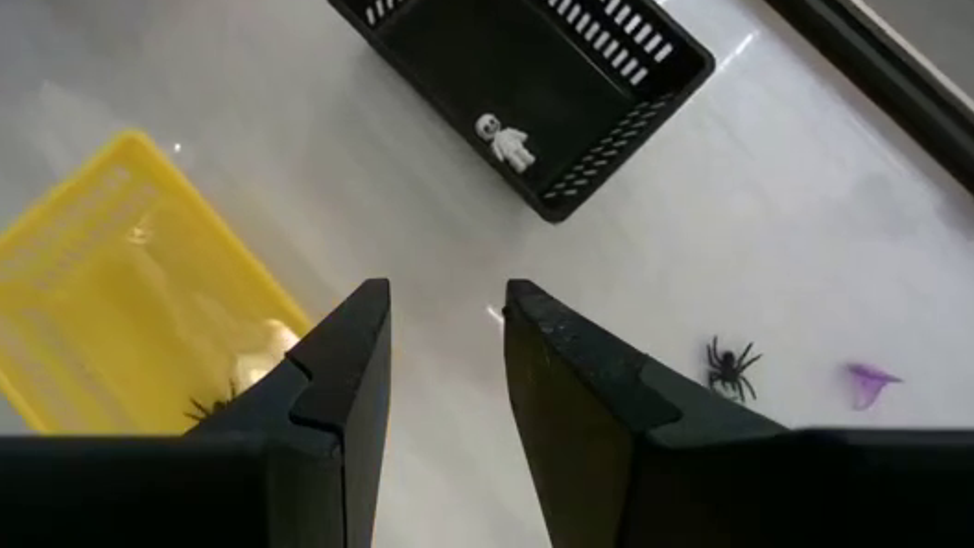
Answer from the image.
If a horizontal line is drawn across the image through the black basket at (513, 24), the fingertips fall below it.
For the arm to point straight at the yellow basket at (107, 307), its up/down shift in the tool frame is 9.6 cm down.
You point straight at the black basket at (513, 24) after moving 5.1 cm right and 3.7 cm up.
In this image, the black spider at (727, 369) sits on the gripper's right.
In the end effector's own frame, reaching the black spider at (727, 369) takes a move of 15.7 cm right, 12.7 cm down and 16.4 cm forward.
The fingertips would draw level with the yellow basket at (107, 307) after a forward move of 17.3 cm.
